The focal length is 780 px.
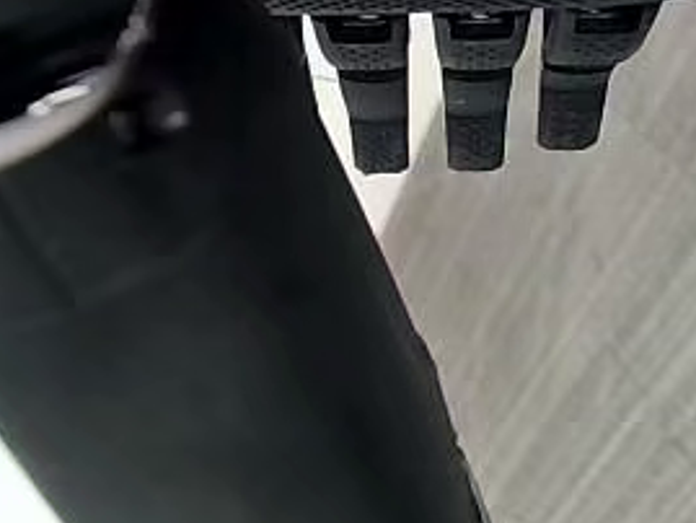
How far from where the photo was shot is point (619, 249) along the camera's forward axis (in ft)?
3.094

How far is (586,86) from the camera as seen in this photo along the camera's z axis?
164 mm

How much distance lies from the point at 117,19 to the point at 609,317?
96.2 cm

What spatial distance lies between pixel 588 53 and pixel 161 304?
0.401 feet

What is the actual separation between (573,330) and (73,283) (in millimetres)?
1007

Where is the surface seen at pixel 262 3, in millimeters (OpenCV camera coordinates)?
(-6, -19, 57)

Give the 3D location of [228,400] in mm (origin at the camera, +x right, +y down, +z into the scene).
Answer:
(-8, 9, 55)

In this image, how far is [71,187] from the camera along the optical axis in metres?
0.047

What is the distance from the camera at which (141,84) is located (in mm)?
47

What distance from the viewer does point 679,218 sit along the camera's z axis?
33.98 inches

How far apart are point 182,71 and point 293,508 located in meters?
0.032

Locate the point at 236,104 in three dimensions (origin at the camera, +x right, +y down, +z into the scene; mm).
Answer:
(-7, -10, 51)

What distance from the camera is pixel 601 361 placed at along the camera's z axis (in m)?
0.951

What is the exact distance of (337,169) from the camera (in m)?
0.061

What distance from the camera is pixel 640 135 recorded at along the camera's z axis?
0.935 metres

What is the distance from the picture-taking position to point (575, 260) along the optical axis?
3.345ft
